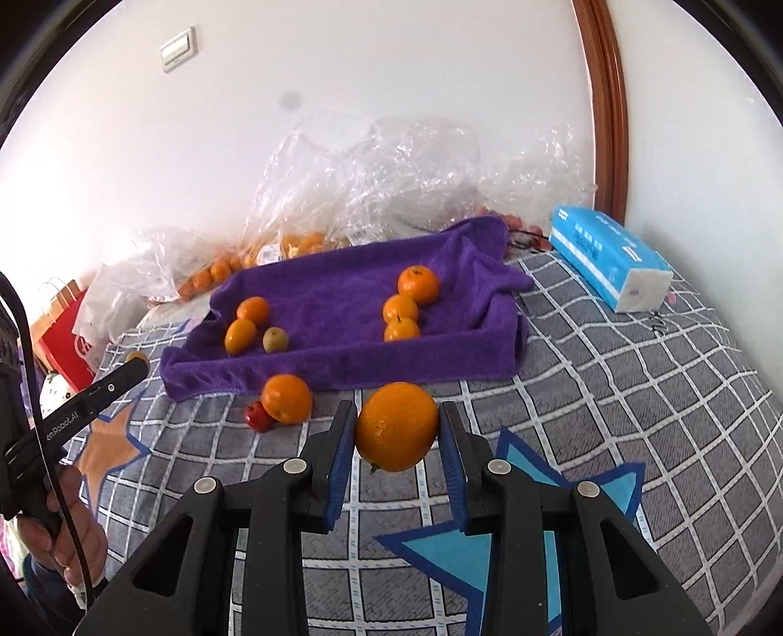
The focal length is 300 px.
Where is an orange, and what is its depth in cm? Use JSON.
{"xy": [395, 431], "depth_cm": 9.8}
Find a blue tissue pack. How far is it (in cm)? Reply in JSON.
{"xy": [629, 274], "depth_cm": 21.7}
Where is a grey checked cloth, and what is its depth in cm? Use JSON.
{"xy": [607, 389], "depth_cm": 18.9}
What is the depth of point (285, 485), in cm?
6.5
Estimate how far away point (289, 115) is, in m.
0.399
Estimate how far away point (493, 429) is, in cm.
19.2
